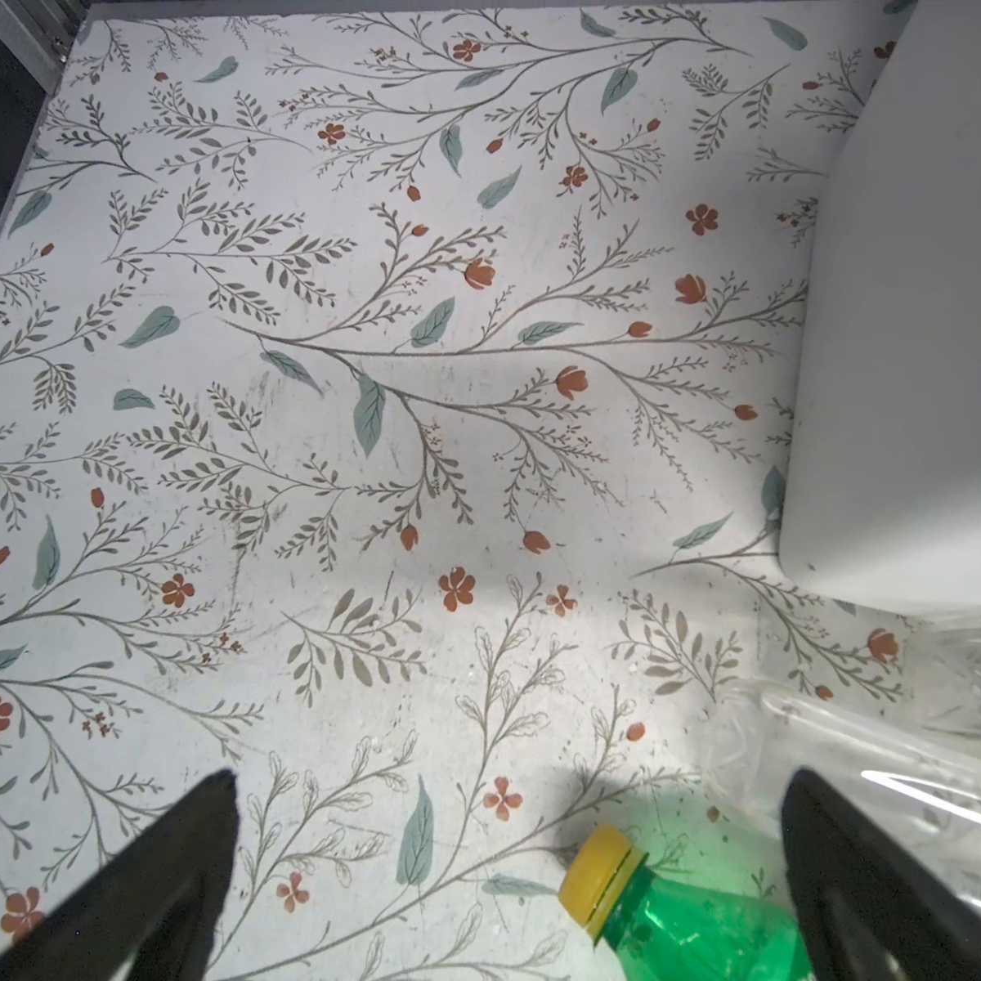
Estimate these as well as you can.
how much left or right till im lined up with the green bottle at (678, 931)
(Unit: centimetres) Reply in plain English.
The sideways correction needed to align the end effector with the green bottle at (678, 931) is 5.5 cm to the right.
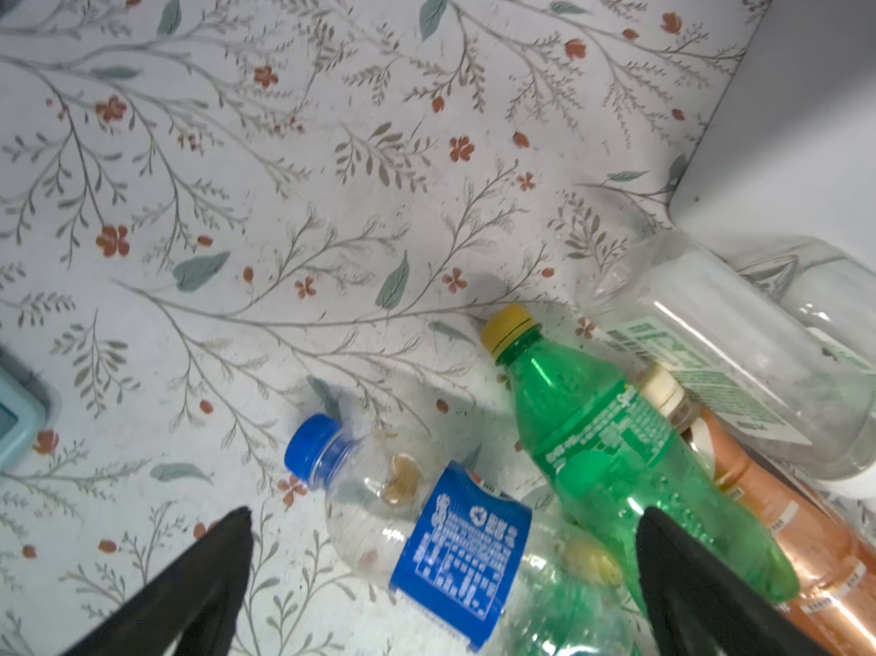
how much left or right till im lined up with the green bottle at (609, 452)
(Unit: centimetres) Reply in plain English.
The sideways correction needed to align the end effector with the green bottle at (609, 452) is 7.1 cm to the right.
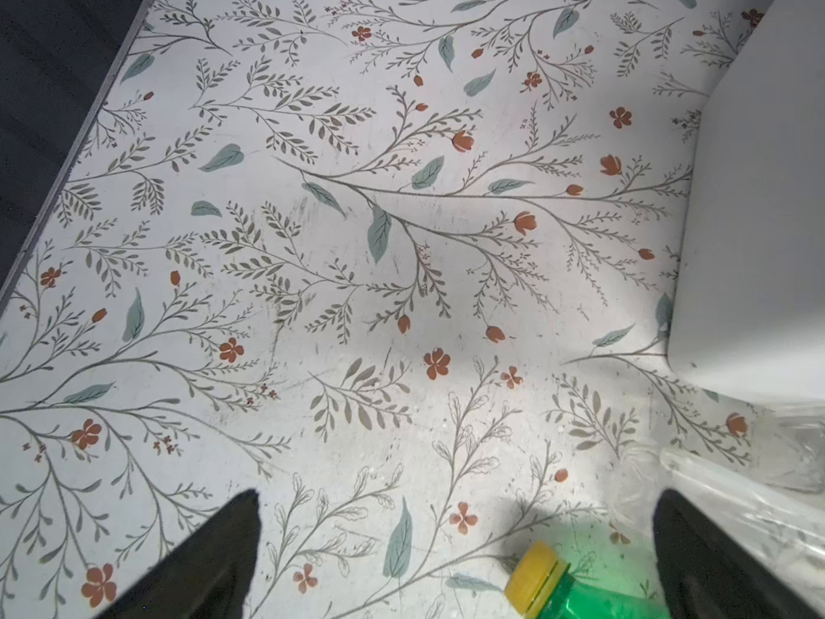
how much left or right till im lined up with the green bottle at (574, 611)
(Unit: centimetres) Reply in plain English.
The sideways correction needed to align the end effector with the green bottle at (574, 611) is 5.4 cm to the right.
